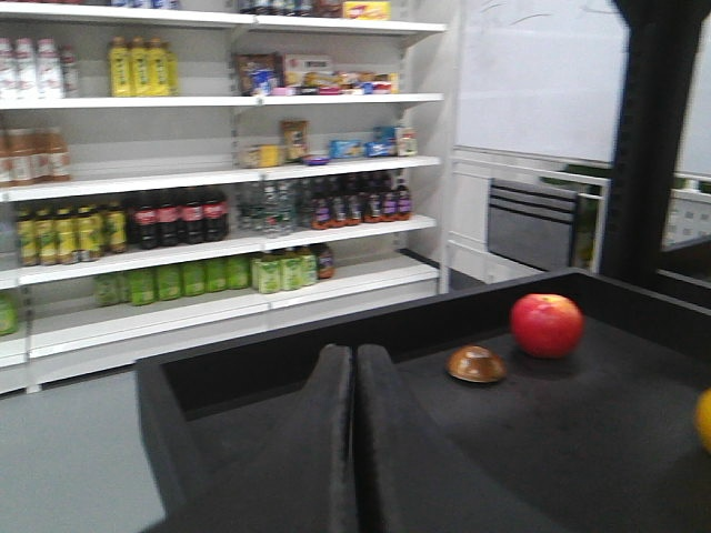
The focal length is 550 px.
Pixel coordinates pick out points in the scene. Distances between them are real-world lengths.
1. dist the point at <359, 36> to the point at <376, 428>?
Measured point to point, the point at <359, 36> and the point at <376, 428> are 2764 mm apart.
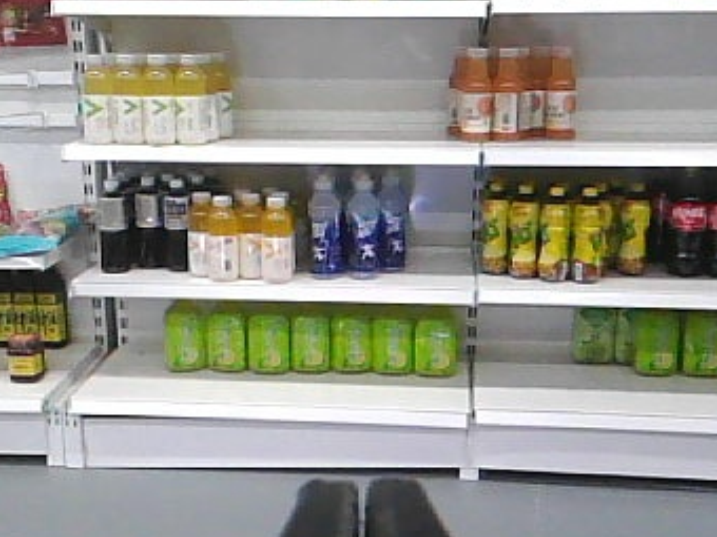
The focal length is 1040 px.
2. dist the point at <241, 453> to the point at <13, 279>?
Measured point to point, the point at <241, 453> and the point at <13, 279> are 744 mm apart.
